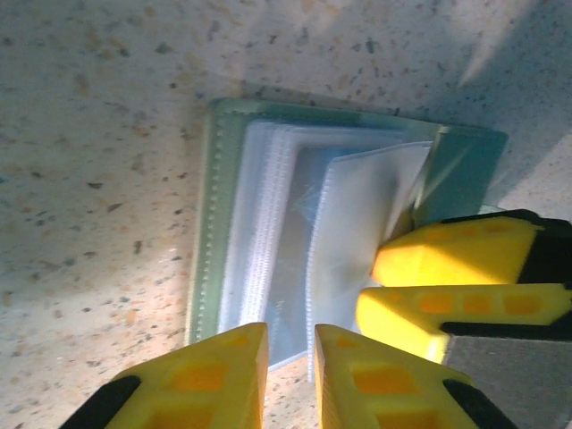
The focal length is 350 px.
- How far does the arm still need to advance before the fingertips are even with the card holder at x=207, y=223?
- It's 28 millimeters.
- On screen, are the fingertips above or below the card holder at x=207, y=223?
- In the frame, the fingertips are below the card holder at x=207, y=223.
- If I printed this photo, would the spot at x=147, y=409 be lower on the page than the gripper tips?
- Yes.
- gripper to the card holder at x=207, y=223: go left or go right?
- Left!
